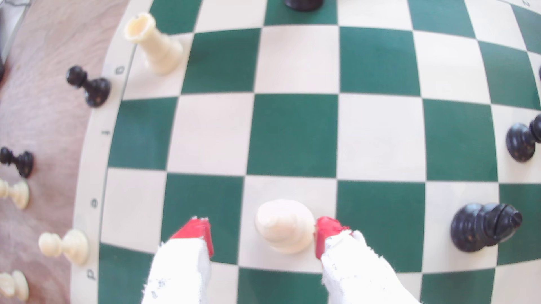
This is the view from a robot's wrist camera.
I'd like the distance from the camera to the surface at (78, 107).
Answer:
Roughly 16.4 centimeters
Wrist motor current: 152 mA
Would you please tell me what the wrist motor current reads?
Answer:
The wrist motor current reads 152 mA.
Work out how far the surface at (95, 135) is from the camera's viewpoint.
Answer:
Roughly 15.6 centimeters
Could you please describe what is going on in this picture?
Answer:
A gripper with white fingers and red tips is reaching over a green and white chessboard, with its tips on either side of a white chess piece. A few other light and dark pieces stand on the board. More pieces, both black and white, are resting on the pinkish-brown surface to the left and on the board's edge.
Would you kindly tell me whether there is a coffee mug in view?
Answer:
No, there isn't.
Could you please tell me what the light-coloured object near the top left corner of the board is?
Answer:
A white chess piece.
Depth of the point at (283, 224) from the viewer?
Answer:
Roughly 9.4 centimeters
Is the surface at (315, 44) farther from the camera than the surface at (303, 271), or is it the other way around?
Answer:
The surface at (315, 44)
